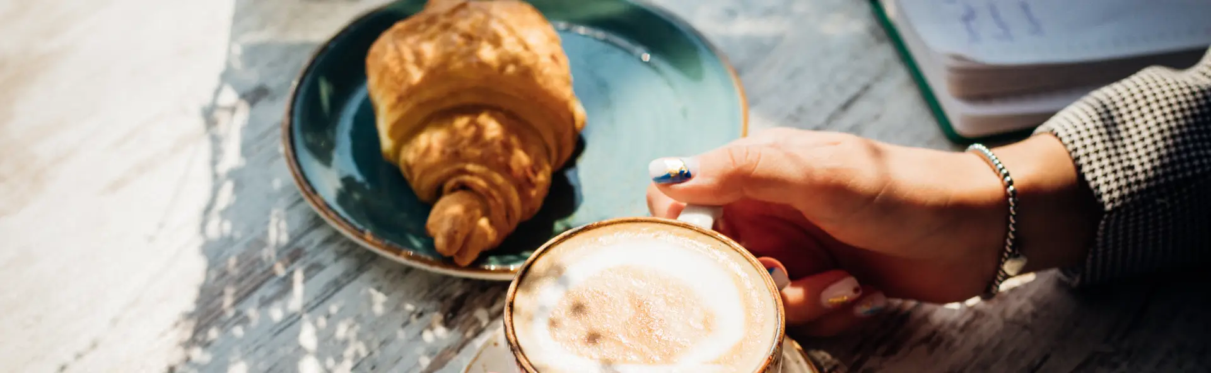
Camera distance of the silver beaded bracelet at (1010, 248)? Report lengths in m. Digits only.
0.370
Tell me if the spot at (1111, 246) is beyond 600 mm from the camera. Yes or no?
no
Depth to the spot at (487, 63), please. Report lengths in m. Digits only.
0.414
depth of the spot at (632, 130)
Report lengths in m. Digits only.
0.447
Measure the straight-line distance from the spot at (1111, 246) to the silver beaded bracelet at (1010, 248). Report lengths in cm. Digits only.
3.7
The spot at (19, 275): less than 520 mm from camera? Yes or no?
yes
